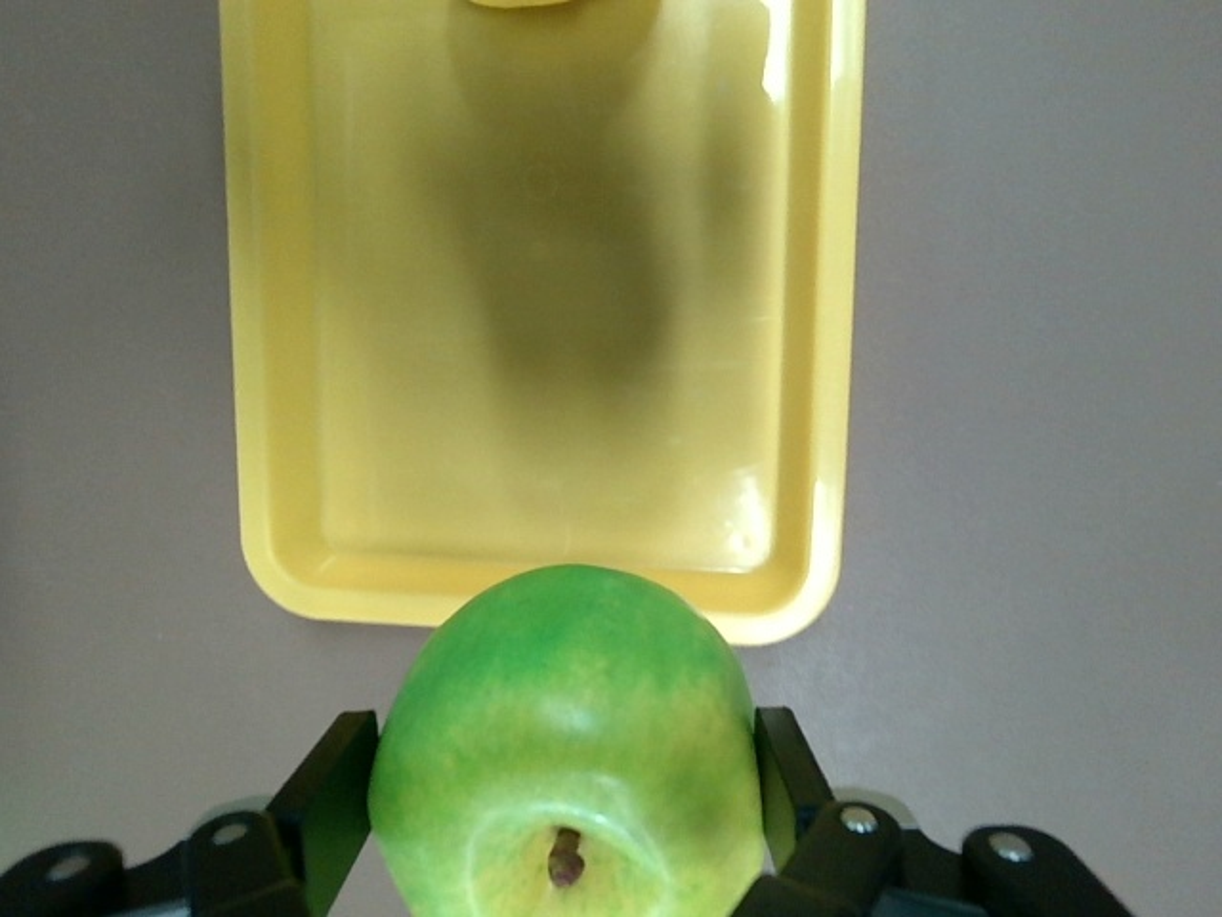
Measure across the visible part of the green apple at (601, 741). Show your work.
Physical size ≈ 6.7 cm
Opposite edges: (380, 741), (751, 741)
Size in pixels = 751 - 380 = 371 px
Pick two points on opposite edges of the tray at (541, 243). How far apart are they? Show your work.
Physical size ≈ 25.9 cm
Opposite edges: (233, 321), (850, 321)
Size in pixels = 850 - 233 = 617 px
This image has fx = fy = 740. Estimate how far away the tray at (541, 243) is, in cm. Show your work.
Depth = focal length * physical size / size in pixels = 740 * 25.9 / 617 = 31.1 cm
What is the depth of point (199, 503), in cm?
36.4
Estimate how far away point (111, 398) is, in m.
0.37
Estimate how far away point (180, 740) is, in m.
0.38
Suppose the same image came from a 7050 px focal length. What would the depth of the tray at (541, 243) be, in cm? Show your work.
Depth = focal length * physical size / size in pixels = 7050 * 25.9 / 617 = 295.9 cm
